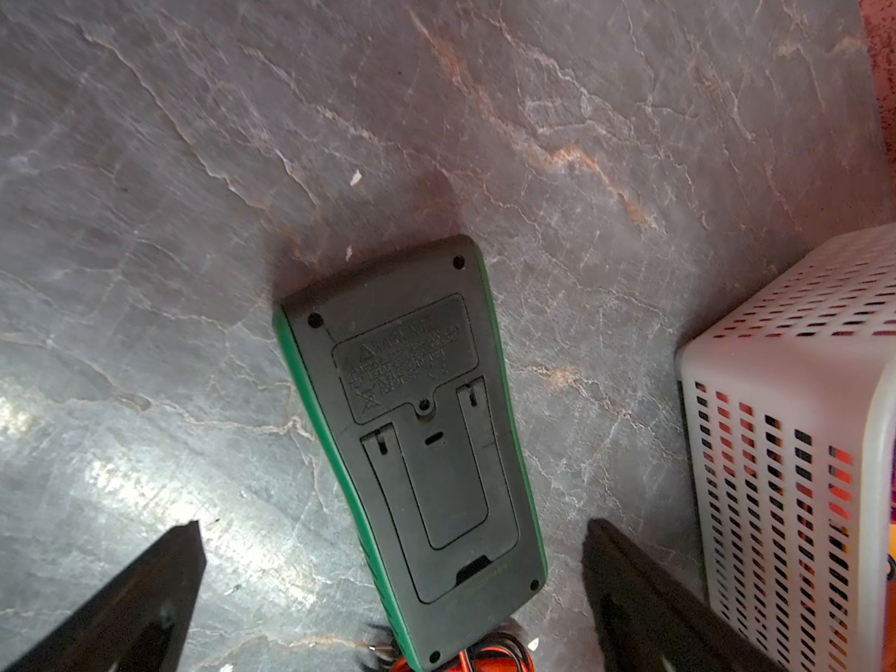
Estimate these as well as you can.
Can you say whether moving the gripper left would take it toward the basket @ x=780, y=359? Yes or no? no
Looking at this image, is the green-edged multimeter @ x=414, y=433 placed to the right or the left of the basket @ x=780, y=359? left
